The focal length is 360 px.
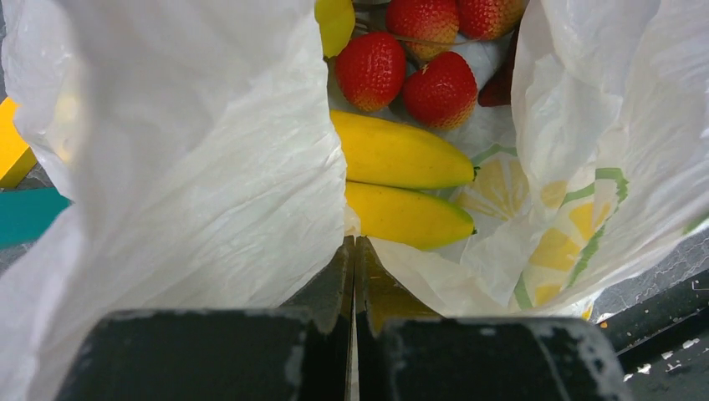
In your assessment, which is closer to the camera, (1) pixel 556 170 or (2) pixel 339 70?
(1) pixel 556 170

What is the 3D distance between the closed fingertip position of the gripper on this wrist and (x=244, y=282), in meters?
0.053

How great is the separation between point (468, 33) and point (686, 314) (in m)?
0.224

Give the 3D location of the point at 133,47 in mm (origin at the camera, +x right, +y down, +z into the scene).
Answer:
(-95, -65, 150)

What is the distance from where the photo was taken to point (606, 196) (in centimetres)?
14.2

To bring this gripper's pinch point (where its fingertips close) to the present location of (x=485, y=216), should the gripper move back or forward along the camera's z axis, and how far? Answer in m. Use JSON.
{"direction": "forward", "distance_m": 0.045}

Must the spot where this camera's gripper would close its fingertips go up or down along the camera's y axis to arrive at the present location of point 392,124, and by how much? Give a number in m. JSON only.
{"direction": "up", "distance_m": 0.056}

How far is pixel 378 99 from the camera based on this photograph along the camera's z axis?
18.0 centimetres

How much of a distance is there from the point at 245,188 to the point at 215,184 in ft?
0.043

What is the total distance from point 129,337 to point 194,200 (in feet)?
0.427

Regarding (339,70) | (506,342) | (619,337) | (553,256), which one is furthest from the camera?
(619,337)

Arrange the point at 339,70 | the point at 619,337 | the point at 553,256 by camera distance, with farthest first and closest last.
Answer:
the point at 619,337 → the point at 339,70 → the point at 553,256

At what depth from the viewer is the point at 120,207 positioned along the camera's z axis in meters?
0.151

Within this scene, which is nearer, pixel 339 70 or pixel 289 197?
pixel 289 197

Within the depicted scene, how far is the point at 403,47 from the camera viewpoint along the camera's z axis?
187 mm

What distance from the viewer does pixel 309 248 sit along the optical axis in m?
0.157

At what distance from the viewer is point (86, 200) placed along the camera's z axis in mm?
150

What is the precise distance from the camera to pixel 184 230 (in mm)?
152

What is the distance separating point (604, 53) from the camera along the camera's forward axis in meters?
0.143

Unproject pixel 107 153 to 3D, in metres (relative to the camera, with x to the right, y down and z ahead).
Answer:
(-0.106, -0.021, 0.150)

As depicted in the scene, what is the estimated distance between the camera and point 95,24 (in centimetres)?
14.6

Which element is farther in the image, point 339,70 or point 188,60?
point 339,70

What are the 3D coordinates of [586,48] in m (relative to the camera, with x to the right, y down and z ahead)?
(0.091, -0.062, 0.145)

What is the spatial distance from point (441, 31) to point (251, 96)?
0.104 m

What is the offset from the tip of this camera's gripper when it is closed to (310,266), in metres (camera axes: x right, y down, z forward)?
(-0.019, 0.009, 0.008)

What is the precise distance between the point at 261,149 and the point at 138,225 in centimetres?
6.1

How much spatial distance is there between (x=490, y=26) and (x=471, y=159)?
0.071 m
